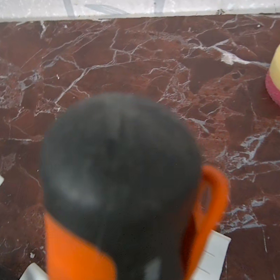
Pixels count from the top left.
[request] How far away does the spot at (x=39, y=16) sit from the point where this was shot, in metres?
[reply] Somewhere near 0.549 m.
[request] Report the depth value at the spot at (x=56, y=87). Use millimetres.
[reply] Approximately 393 mm.
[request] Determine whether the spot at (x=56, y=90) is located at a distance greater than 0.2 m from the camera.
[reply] Yep.
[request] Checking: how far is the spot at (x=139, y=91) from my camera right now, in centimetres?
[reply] Roughly 36.3 cm from the viewpoint.
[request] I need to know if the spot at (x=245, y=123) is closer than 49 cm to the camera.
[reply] Yep.
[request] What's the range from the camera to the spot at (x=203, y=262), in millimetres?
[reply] 241 mm from the camera.
